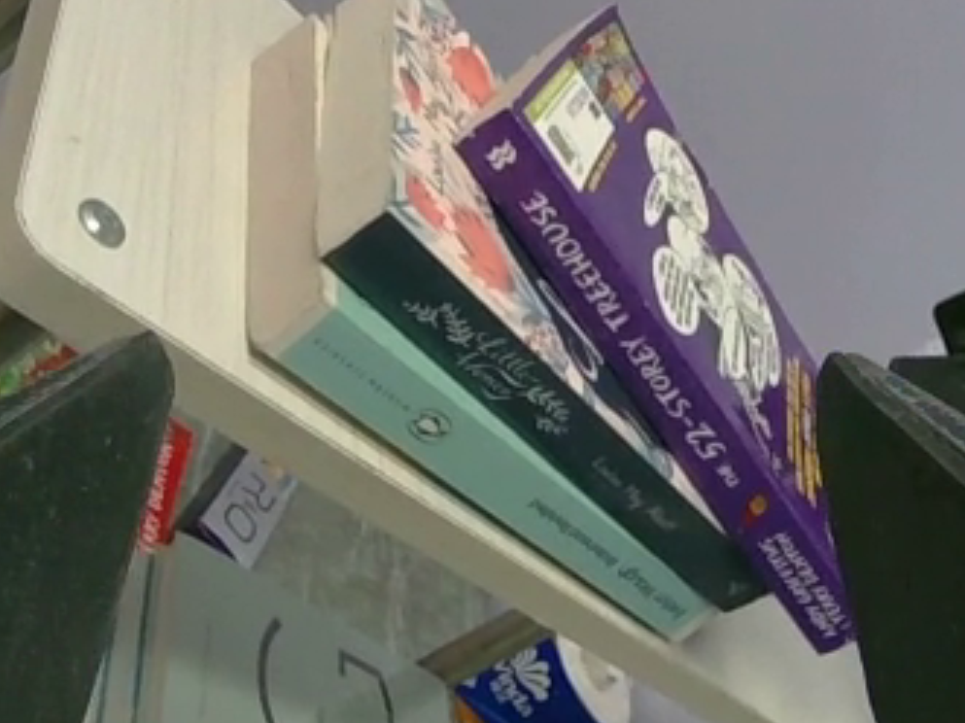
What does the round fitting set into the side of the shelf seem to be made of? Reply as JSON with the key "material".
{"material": "metal"}

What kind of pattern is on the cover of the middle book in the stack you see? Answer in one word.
Floral

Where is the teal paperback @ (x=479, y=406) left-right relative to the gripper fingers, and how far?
0.4 inches to the left.

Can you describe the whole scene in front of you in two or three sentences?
Three books are stacked on a pale shelf, seen at a tilt between two dark gripper fingers. The top one is purple with white drawings on its cover, the middle one has a dark spine, and the bottom one has a mint-green spine. Below the shelf there are other items, including a blue package with a white logo, and a plain greyish wall is behind.

